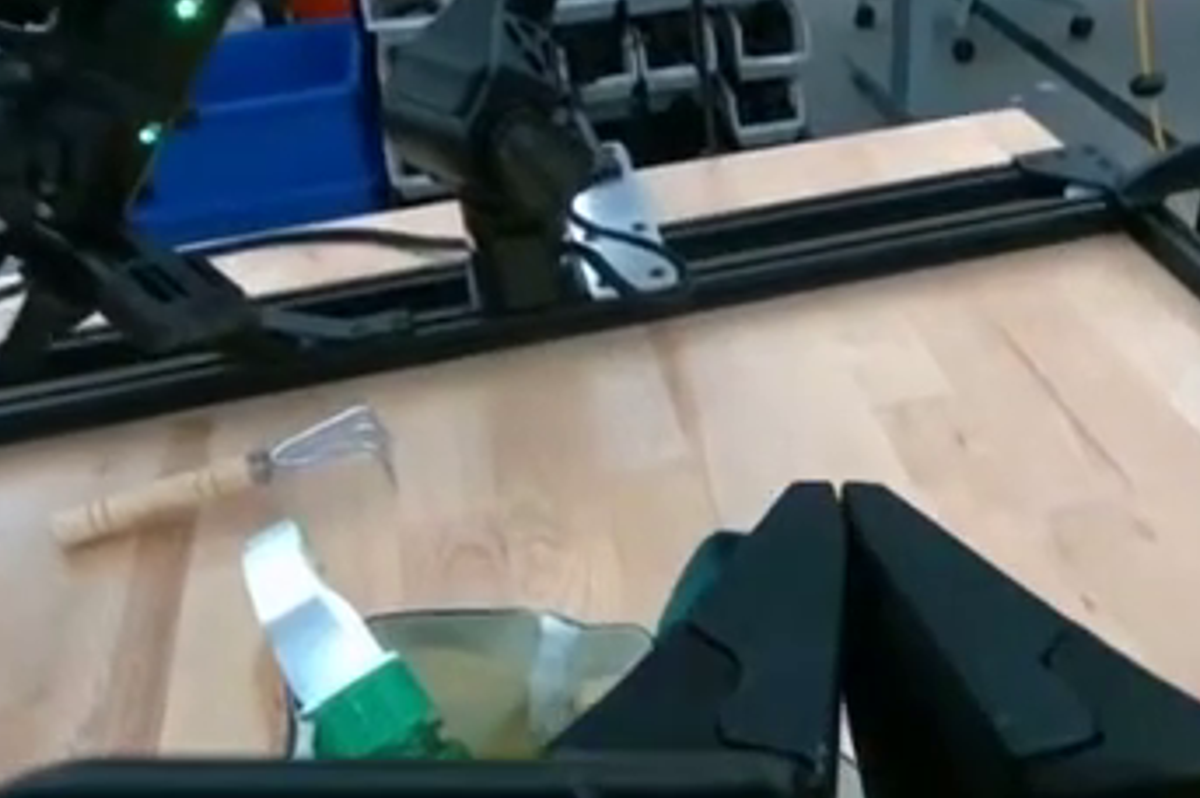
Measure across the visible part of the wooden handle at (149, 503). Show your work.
Real size: about 10.0 cm
Opposite edges: (53, 536), (262, 466)
Apparent size = sqrt((262 - 53)^2 + (536 - 466)^2) = 220 px
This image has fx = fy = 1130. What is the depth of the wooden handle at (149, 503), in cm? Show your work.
Depth = focal length * real size / apparent size = 1130 * 10.0 / 220 = 51.4 cm
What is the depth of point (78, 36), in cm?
41.4
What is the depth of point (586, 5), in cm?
217.9
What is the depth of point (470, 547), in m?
0.511
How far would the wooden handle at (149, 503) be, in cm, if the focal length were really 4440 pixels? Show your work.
Depth = focal length * real size / apparent size = 4440 * 10.0 / 220 = 201.8 cm
